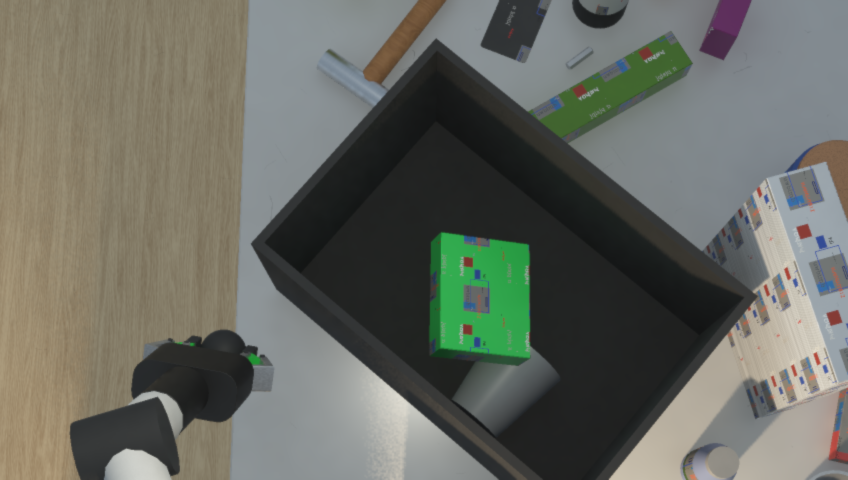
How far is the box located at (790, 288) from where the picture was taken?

about 1.22 m

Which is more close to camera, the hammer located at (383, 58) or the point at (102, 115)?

the hammer located at (383, 58)

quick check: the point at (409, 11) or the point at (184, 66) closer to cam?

the point at (409, 11)

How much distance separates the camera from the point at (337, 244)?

about 1.50 m

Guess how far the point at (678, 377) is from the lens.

about 1.25 m

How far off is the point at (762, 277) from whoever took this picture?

about 1.29 m

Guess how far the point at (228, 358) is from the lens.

about 1.20 m

